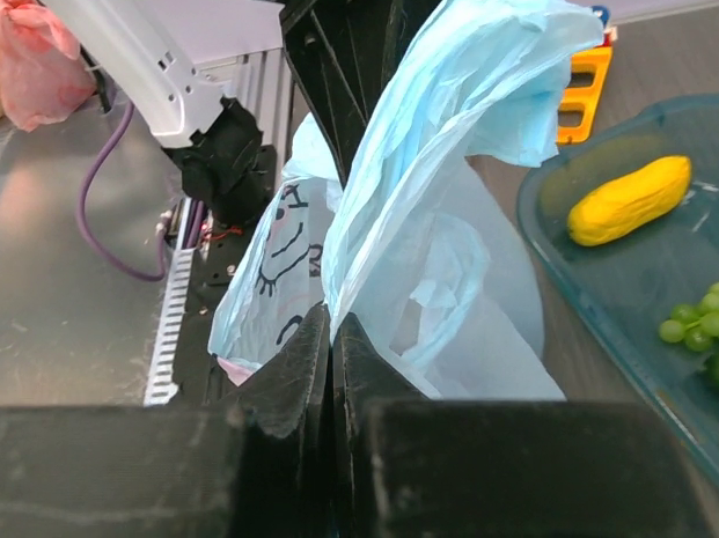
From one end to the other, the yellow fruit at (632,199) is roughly 0.12 m.
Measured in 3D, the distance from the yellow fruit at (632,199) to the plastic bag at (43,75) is 0.77 m.
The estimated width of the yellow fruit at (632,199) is 0.05 m.
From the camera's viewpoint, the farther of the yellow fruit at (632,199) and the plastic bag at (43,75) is the plastic bag.
